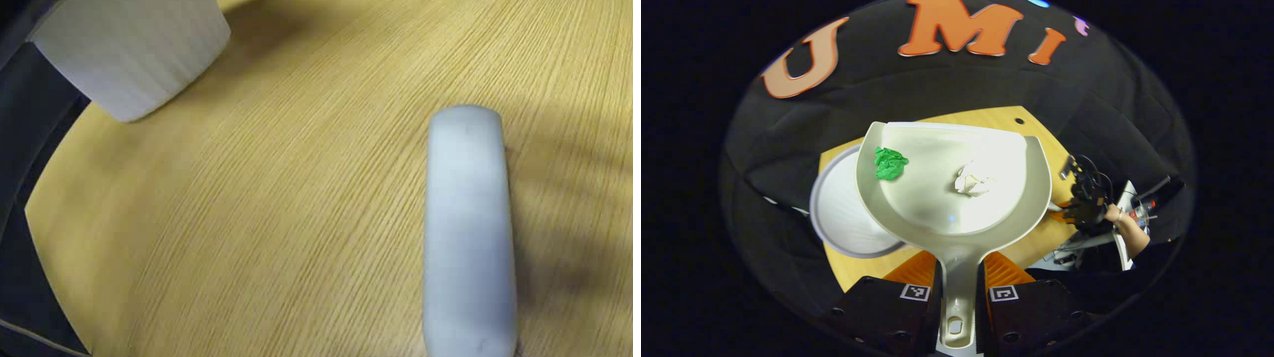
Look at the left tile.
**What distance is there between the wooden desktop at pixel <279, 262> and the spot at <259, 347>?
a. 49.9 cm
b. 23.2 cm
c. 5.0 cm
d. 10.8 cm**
c

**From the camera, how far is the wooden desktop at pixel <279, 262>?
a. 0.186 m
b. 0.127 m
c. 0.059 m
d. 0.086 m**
a

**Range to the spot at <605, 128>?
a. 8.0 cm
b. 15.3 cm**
b

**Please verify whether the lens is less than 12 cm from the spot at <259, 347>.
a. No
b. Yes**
a

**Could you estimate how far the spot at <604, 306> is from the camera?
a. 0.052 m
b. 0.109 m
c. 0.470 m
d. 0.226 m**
b

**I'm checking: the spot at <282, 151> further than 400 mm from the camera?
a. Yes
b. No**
b

